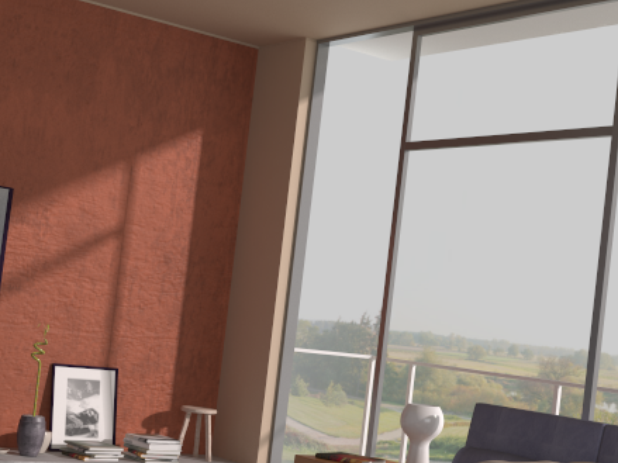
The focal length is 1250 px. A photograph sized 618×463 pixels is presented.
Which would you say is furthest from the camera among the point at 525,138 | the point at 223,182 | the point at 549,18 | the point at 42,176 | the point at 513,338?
the point at 513,338

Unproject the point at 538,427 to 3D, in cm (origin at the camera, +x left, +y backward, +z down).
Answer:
(-108, -580, 92)

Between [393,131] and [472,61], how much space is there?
2144 mm

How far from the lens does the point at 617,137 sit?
6217mm

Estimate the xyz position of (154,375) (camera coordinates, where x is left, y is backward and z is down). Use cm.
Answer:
(104, -841, 97)

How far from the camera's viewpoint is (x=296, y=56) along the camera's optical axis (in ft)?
27.9

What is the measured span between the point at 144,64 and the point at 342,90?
56.9 ft

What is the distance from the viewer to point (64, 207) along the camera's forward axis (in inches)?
316

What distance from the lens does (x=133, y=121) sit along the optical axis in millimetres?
8319

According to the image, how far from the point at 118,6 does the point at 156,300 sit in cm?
194

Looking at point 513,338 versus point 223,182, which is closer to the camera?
point 223,182

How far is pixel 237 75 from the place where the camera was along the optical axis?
8.79 m

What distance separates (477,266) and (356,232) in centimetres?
254

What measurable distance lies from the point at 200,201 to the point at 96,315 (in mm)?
1088

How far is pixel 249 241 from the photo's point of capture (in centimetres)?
865

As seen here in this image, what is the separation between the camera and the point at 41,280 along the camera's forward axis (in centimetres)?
795

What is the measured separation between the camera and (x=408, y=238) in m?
25.2

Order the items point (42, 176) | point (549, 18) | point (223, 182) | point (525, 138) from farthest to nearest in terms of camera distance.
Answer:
point (223, 182)
point (42, 176)
point (549, 18)
point (525, 138)

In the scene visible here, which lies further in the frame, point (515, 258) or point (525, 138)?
point (515, 258)

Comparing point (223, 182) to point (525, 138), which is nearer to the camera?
point (525, 138)

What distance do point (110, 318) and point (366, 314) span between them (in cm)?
1711

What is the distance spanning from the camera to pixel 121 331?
27.1 ft

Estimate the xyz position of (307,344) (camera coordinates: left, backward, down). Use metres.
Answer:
(0.02, -25.15, 2.28)
